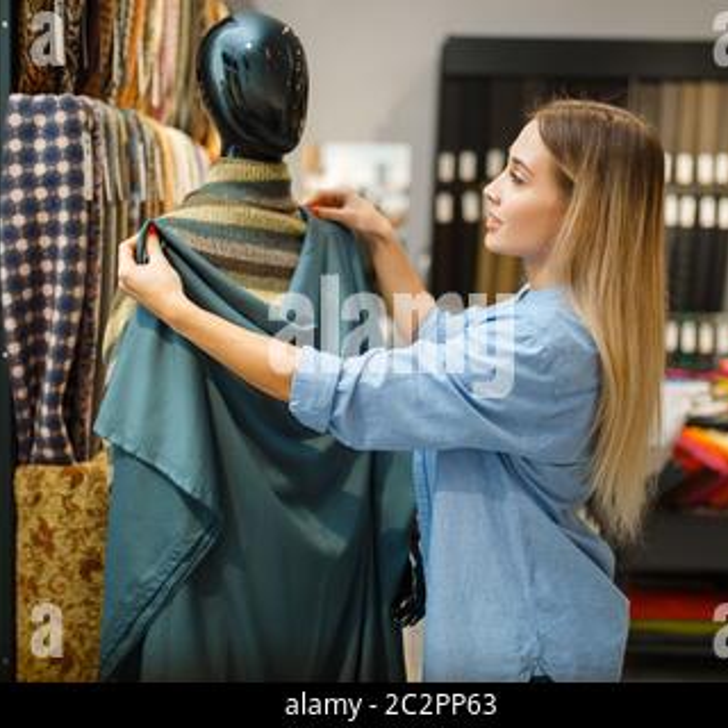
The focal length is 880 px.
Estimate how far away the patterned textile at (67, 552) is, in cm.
130.5
